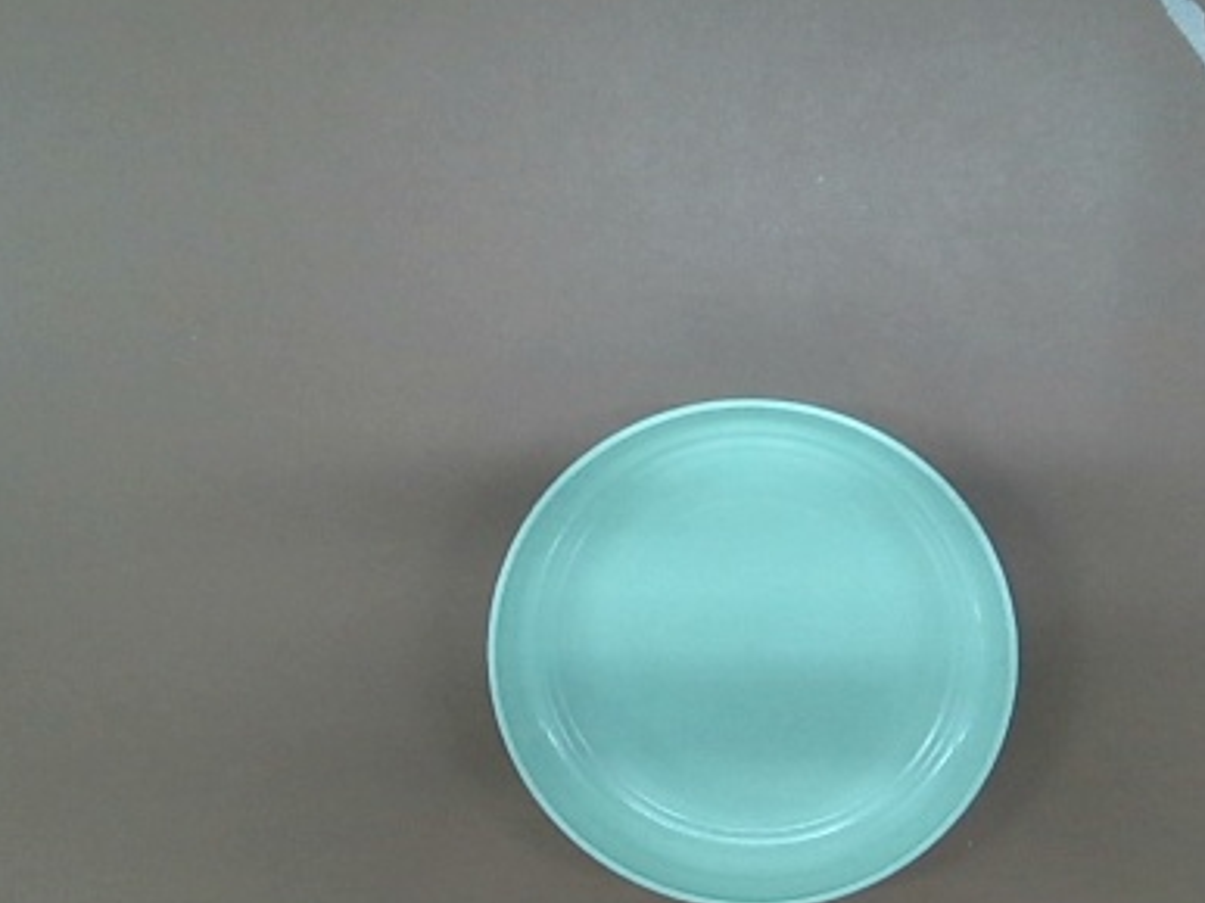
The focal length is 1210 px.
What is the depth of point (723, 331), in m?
0.462
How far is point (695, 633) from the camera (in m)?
0.476
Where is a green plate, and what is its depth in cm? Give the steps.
Location: (758, 627)
Edges: (490, 655), (1016, 655)
Size in the image = 1016 - 490 = 526 px
Actual size ≈ 19.9 cm
Depth = focal length · actual size / size in the image = 1210 · 19.9 / 526 = 45.8 cm
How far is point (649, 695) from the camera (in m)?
0.480
